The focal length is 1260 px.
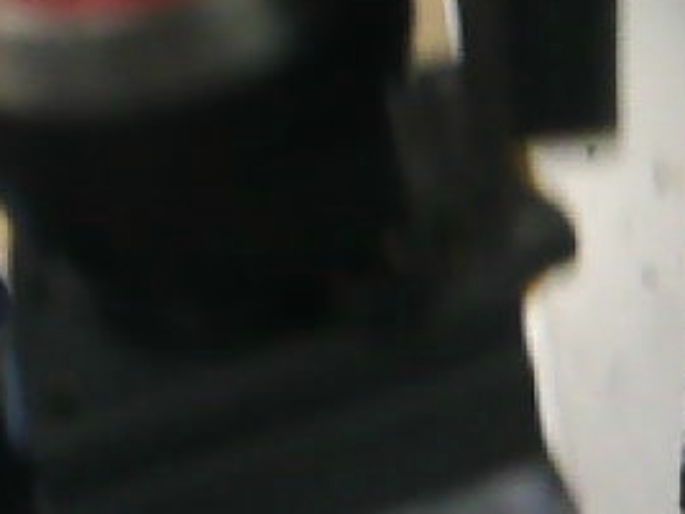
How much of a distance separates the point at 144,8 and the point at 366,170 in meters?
0.02

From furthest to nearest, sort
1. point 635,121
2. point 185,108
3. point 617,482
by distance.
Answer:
1. point 635,121
2. point 617,482
3. point 185,108

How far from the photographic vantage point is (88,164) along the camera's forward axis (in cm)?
7.4

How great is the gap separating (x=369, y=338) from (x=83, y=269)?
0.02 meters

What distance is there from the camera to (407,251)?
8.5 cm

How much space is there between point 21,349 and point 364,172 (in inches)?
1.04

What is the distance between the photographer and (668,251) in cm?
36.6

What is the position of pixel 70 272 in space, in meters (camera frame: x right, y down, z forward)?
(-0.018, 0.001, 0.084)

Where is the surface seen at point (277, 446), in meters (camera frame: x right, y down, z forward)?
(-0.004, 0.013, 0.087)

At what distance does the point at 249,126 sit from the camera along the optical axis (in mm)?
74

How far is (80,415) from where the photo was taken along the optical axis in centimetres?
8.4

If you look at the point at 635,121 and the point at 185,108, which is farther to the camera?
the point at 635,121

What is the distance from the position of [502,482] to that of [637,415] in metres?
0.27

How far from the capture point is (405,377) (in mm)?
87

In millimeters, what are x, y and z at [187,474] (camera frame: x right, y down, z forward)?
(-10, 14, 87)

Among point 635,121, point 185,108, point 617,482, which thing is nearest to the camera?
point 185,108

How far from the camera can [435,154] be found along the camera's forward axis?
0.281ft

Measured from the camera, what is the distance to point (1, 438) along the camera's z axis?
0.09m

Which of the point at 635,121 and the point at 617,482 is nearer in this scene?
the point at 617,482

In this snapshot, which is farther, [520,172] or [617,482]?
[617,482]

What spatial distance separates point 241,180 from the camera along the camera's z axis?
0.08 metres
